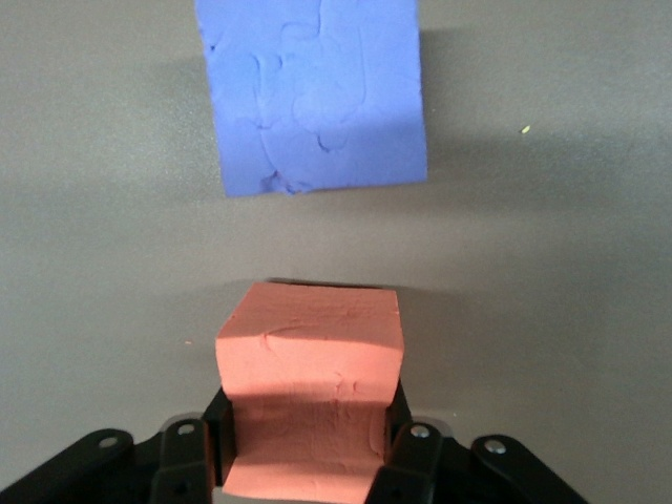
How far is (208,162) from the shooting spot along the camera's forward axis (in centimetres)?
18.2

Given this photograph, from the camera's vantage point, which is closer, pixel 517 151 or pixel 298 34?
pixel 298 34

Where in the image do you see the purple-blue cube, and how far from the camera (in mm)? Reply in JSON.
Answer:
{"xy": [314, 95], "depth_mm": 115}

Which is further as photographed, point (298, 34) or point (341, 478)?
point (341, 478)

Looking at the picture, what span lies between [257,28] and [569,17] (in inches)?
4.92

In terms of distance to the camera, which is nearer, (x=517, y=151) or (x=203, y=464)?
(x=203, y=464)

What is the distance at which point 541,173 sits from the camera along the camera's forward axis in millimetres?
172

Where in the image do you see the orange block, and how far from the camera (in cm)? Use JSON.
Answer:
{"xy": [310, 337], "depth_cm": 12.6}

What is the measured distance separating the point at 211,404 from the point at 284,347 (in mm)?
32

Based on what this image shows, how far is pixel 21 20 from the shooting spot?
17.3 centimetres

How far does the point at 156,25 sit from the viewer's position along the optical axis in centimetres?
17.0

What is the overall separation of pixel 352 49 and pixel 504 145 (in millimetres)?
89

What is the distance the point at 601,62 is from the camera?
6.30 inches

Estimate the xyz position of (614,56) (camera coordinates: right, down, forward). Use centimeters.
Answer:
(10.9, -7.9, 15.9)

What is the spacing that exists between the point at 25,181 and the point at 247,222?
10.7 cm

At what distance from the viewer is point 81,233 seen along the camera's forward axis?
0.194 m

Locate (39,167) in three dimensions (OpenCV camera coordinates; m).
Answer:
(-0.140, -0.042, 0.188)

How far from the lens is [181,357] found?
0.675ft

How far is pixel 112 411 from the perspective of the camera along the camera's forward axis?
0.216 meters
